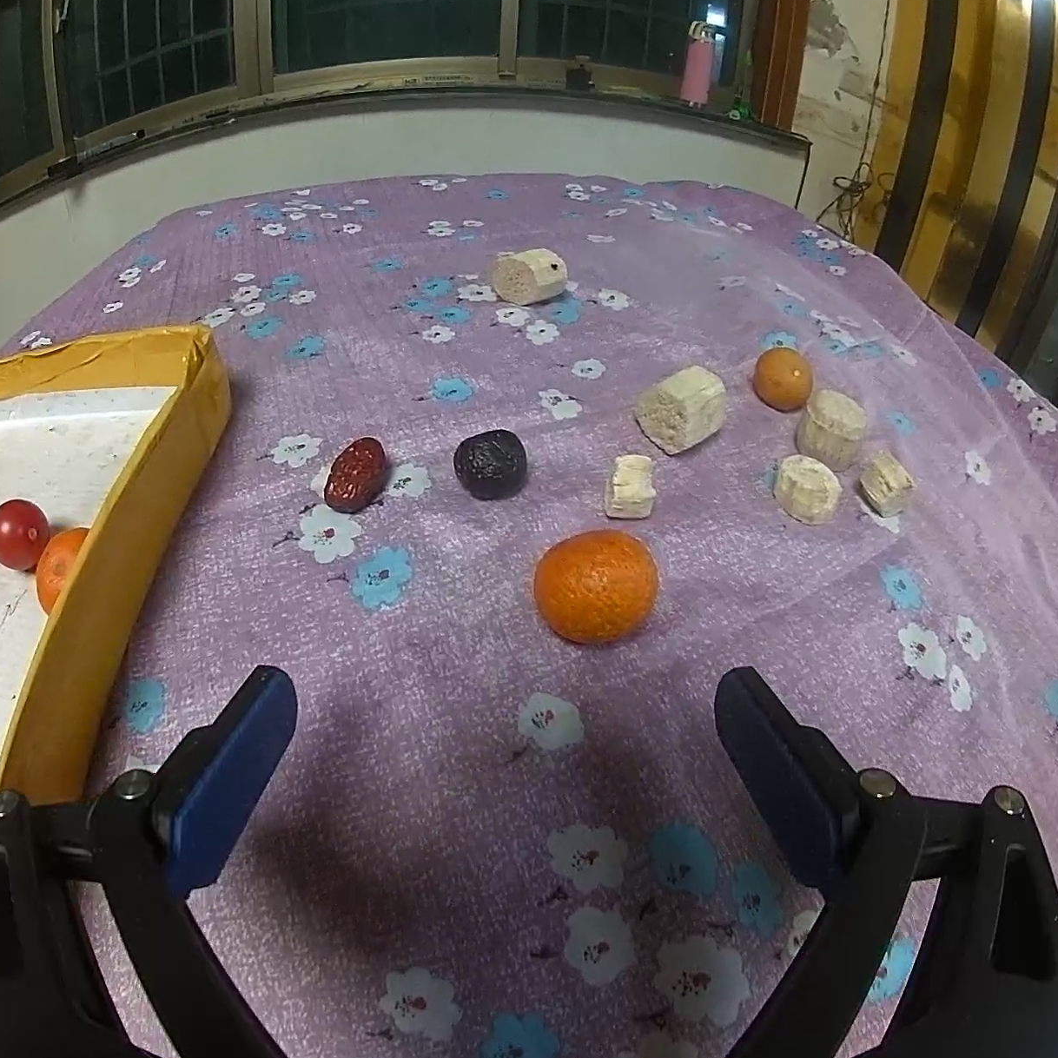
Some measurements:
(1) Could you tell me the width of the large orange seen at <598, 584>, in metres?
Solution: The large orange seen at <598, 584>: about 0.034 metres.
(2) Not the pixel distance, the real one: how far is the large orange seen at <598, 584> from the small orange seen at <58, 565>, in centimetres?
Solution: 16.4 centimetres or so.
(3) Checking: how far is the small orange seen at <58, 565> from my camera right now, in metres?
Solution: Maybe 0.125 metres.
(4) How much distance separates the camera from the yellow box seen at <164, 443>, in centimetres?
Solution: It's roughly 15.6 centimetres from the lens.
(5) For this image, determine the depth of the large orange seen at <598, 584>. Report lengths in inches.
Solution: Somewhere near 5.3 inches.
